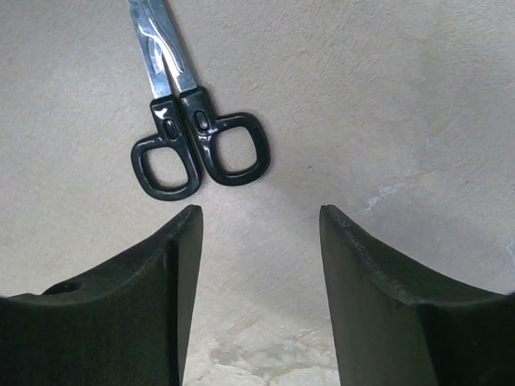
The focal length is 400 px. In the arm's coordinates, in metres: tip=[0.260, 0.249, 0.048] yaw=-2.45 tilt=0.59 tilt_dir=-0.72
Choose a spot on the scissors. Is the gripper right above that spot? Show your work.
Scissors: pixel (188, 123)
Going straight down, the gripper lands at: (270, 179)
Gap right in the picture ≈ -0.037 m
Gap up in the picture ≈ 0.026 m
Picture right, in the arm's axes = (cos(yaw), sin(yaw)) = (cos(-2.45), sin(-2.45)) = (-0.770, -0.638)
Picture up, in the arm's axes = (-sin(yaw), cos(yaw)) = (0.638, -0.770)
Move = gap right × picture right + gap up × picture up = -0.037 × (-0.770, -0.638) + 0.026 × (0.638, -0.770) = (0.045, 0.004) m
New position = tip + move = (0.260, 0.249) + (0.045, 0.004) = (0.305, 0.253) m
Length of the move = √(0.045² + 0.004²) = 0.045 m
Lined up (within 0.02 m)? 0.045 ≥ 0.02, so no
